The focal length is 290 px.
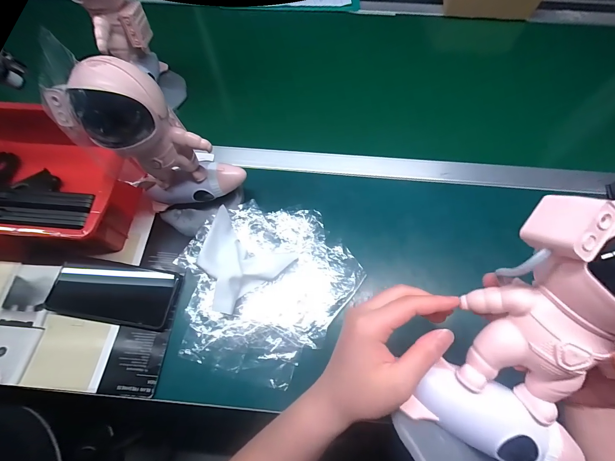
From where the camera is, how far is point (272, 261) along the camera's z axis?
0.411 metres

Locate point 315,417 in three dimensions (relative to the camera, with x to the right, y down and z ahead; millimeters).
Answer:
(7, 154, 242)

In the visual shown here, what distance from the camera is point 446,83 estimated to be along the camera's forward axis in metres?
0.783

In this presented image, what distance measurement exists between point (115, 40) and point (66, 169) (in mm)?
195

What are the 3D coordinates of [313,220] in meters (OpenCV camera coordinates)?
(0.009, -0.015, 0.444)

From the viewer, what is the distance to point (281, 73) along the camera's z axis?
28.91 inches

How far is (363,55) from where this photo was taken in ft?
2.467

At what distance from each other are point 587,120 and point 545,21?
42.9 cm

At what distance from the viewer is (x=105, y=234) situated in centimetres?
37.1

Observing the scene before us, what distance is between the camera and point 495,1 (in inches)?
23.70

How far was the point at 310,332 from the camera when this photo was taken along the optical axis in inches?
15.21

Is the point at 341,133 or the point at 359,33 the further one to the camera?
the point at 341,133

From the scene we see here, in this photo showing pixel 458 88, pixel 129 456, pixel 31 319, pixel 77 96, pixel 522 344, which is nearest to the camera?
pixel 522 344

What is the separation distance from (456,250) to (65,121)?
1.623 ft

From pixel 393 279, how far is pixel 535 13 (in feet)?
2.188

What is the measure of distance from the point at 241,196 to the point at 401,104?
610 millimetres

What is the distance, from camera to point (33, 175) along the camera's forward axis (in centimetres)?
37.6

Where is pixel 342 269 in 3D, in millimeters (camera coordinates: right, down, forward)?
(50, 56, 421)

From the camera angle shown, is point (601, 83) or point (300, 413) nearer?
point (300, 413)

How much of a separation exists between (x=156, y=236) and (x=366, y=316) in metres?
0.339

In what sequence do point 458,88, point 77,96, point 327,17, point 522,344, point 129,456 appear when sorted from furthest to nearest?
point 458,88
point 327,17
point 129,456
point 77,96
point 522,344

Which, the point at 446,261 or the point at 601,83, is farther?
the point at 601,83

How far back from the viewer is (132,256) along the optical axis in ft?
1.339
